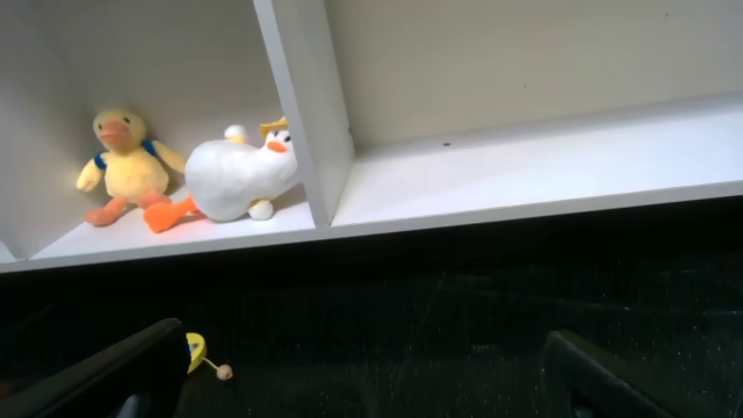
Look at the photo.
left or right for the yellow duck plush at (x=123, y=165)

Left.

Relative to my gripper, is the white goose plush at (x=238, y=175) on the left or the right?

Left.

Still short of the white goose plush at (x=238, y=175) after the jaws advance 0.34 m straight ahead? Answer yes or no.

No.

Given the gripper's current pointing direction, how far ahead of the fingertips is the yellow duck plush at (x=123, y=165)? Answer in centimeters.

31.9 cm.

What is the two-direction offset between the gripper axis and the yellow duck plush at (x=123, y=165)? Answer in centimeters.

Left 28.1 cm, then down 8.0 cm.

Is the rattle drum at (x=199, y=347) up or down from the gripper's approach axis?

Down.

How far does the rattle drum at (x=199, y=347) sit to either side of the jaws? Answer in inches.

Left 6.2 in.

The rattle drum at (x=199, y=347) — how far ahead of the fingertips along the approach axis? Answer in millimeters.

166 mm.

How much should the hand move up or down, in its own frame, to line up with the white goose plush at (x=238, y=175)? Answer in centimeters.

Down 5.7 cm.

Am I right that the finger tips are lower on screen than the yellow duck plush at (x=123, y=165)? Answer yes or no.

Yes.

